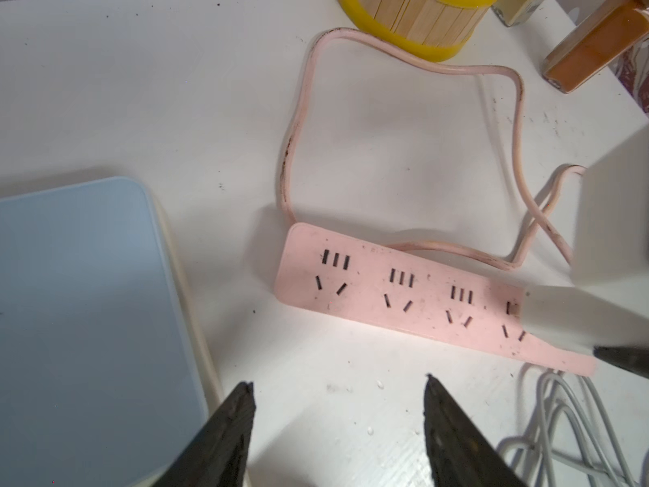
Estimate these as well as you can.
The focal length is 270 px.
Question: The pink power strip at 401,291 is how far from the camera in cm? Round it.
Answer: 16 centimeters.

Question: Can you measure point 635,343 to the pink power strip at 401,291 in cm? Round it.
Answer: 10 centimeters.

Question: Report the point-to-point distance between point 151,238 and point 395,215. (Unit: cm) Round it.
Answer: 16 centimeters.

